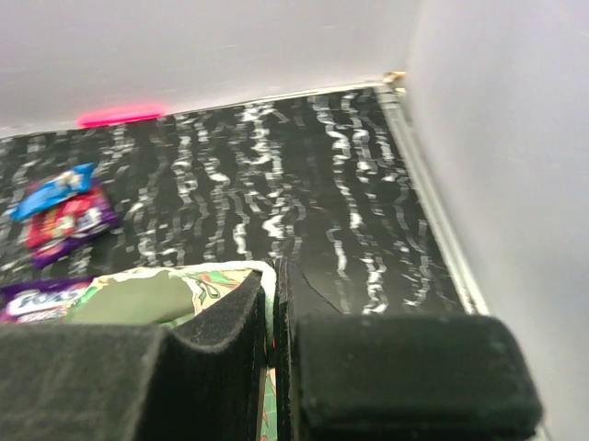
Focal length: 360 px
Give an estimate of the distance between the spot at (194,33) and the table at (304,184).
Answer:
I'd say 32 centimetres.
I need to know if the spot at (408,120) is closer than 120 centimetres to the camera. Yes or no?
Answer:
Yes
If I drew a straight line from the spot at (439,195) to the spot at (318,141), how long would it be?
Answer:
Somewhere around 22 centimetres.
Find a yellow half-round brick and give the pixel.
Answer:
This image doesn't seem to have a yellow half-round brick in it.
